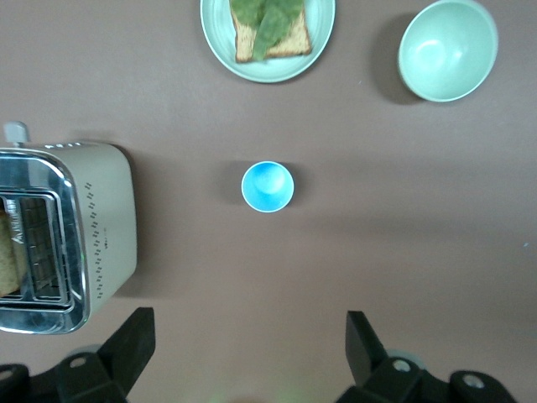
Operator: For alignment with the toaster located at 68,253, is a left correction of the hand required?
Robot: Yes.
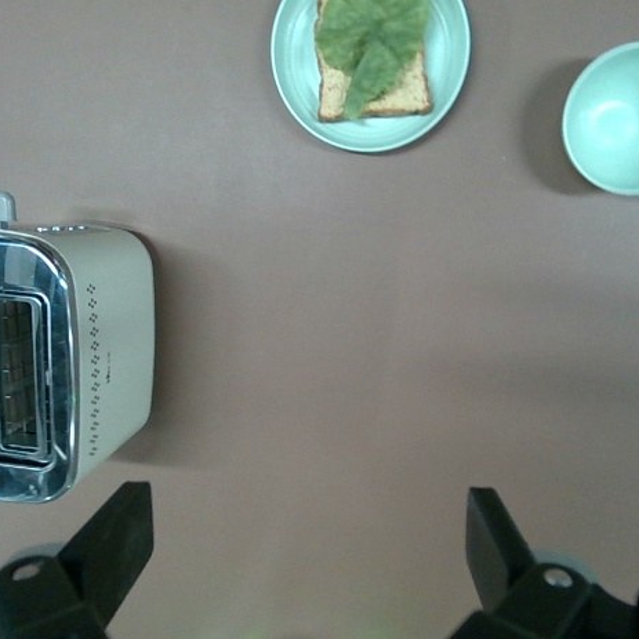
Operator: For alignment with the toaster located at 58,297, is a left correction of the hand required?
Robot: Yes.
